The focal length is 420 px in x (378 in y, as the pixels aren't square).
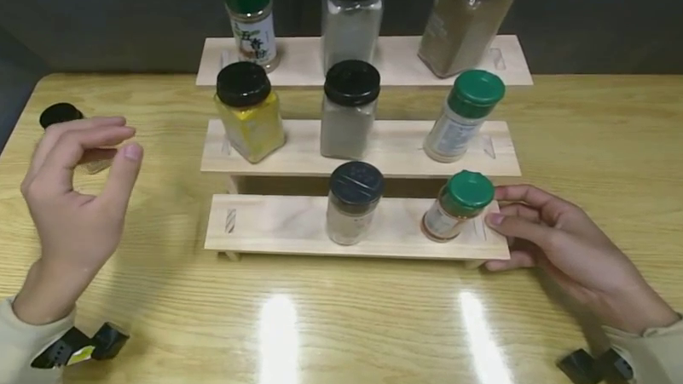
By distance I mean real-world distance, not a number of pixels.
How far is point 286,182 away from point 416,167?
180 mm

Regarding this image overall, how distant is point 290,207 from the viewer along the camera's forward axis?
1.408 feet

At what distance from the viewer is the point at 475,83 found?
0.318 m

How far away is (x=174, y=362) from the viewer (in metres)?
0.410

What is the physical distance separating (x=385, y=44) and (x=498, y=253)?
242 mm

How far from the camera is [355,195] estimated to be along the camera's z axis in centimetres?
31.4

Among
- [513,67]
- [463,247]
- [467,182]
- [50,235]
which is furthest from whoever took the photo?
[463,247]

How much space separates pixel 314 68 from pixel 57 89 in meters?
0.450

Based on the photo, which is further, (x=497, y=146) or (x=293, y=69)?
(x=497, y=146)

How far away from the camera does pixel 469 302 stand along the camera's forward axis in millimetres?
454

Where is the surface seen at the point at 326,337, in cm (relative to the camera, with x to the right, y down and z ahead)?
(-1.6, 15.8, 42.7)

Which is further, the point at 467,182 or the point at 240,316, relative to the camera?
the point at 240,316

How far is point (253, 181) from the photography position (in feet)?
1.678

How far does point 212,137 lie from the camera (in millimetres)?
400

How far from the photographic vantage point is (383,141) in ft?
1.323

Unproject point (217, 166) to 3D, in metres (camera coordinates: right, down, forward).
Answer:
(-0.117, -0.027, 0.382)

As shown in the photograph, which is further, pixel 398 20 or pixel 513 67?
pixel 398 20

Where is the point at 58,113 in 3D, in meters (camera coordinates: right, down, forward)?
(-0.316, -0.096, 0.424)

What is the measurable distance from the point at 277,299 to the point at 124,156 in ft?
0.771

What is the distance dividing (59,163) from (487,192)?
319 mm

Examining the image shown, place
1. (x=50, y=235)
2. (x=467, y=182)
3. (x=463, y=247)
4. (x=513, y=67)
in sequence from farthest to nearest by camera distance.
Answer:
(x=463, y=247) → (x=513, y=67) → (x=467, y=182) → (x=50, y=235)

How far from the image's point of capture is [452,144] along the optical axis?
0.371 meters

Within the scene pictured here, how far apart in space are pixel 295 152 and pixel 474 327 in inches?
10.07
